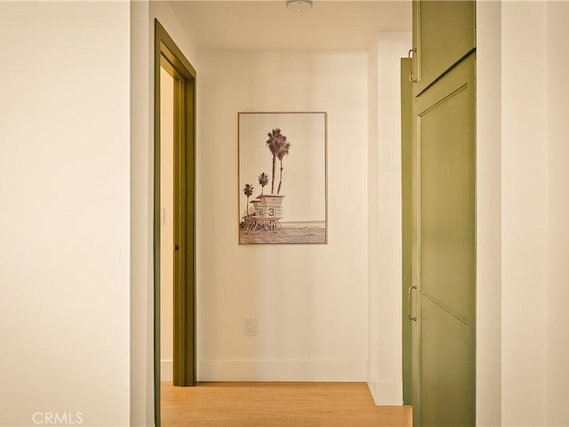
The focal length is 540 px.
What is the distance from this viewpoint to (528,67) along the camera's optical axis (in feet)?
4.47

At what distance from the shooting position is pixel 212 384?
378 centimetres

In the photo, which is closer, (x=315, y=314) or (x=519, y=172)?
(x=519, y=172)

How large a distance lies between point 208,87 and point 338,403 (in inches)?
91.1

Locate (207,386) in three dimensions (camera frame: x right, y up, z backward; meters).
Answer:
(-0.53, -1.20, -3.73)

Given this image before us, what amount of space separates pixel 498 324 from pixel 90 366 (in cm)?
112

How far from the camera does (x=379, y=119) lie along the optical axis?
3.44 meters

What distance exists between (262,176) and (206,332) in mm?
1184

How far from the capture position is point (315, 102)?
384cm

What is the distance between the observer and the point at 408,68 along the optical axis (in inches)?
136

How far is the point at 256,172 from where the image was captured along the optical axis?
12.6 ft

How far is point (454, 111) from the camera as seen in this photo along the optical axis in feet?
5.58

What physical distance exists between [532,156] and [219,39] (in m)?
2.62

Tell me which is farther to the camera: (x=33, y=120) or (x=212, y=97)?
(x=212, y=97)

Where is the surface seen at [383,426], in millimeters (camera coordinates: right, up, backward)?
(566, -1218, -3086)

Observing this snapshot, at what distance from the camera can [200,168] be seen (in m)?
3.83

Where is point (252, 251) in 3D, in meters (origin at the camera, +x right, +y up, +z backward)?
(-0.23, -0.27, -3.85)

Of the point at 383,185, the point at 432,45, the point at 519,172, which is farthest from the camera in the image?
the point at 383,185

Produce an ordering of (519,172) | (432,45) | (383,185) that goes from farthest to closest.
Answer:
(383,185) → (432,45) → (519,172)

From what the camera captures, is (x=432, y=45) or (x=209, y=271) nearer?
(x=432, y=45)

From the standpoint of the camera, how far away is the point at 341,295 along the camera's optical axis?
384 cm

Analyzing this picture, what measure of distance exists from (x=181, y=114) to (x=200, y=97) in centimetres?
24

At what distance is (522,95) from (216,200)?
2705 millimetres
